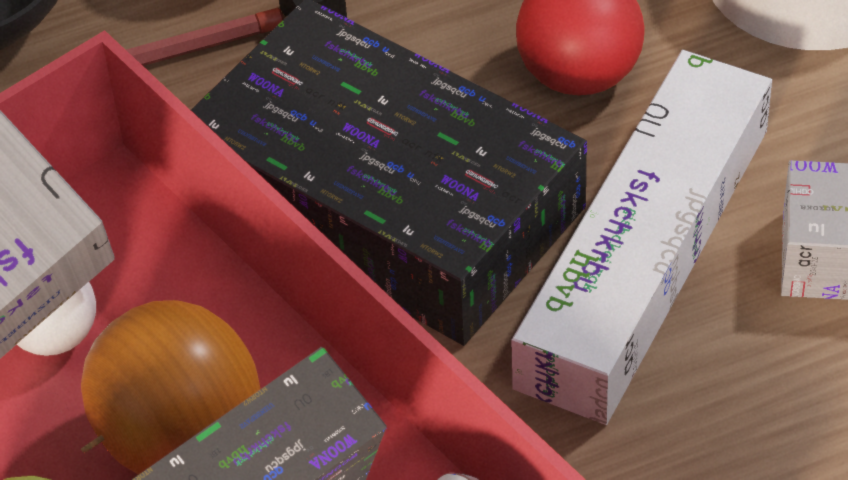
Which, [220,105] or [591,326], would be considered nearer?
[591,326]

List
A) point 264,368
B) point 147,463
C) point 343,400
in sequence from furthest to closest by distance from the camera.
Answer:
point 264,368, point 147,463, point 343,400

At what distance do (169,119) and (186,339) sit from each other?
13.8cm

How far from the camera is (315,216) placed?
1.105 m

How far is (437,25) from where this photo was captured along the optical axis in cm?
122.7

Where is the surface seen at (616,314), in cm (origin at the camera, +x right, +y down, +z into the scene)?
(8.3, 3.2, 106.2)

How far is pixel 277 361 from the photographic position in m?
1.098

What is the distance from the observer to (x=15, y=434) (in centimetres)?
107.9

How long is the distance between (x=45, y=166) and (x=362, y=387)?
0.580 ft

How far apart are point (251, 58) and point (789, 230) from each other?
0.264m

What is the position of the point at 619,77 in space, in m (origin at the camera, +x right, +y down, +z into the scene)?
(0.093, -0.078, 1.172)

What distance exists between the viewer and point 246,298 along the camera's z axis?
3.677ft

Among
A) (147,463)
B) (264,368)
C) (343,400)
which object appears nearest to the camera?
(343,400)

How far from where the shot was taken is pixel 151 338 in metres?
1.012

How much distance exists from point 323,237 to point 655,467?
174 millimetres

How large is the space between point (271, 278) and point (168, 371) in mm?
123

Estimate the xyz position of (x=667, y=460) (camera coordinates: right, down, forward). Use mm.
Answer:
(105, 95, 1060)

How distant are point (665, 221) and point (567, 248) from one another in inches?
1.82

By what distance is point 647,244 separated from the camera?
1.086 metres

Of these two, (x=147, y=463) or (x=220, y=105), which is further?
(x=220, y=105)

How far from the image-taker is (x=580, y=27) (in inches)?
45.33

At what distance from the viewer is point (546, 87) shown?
1198 millimetres
